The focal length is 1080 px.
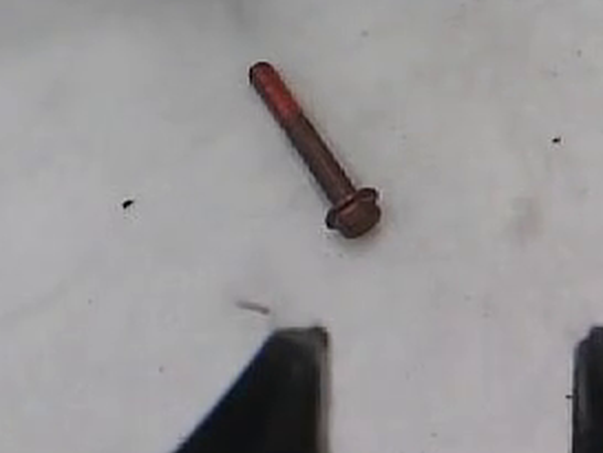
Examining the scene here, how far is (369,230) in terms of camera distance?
0.367 m

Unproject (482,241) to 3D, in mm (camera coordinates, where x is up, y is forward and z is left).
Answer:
(-6, 362, -61)

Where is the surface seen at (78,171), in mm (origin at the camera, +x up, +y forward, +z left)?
(19, 381, 75)

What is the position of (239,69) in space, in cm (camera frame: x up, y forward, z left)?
(5.5, 38.5, 2.2)

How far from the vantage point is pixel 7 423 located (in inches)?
14.28

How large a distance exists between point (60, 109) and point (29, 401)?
0.318ft

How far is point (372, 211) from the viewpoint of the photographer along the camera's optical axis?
36.4 cm

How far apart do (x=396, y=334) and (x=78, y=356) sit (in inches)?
3.97

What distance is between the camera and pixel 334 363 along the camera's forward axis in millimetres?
357

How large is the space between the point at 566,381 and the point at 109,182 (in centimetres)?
16.6

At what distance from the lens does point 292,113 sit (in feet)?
1.224

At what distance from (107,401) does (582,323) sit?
15.3cm

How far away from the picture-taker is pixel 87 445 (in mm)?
359

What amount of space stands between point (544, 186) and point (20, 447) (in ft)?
0.607

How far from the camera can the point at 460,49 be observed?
0.380 m

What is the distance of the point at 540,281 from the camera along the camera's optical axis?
1.173 ft

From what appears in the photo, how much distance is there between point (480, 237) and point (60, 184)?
14.2 cm

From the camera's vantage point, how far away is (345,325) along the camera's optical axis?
36.0cm
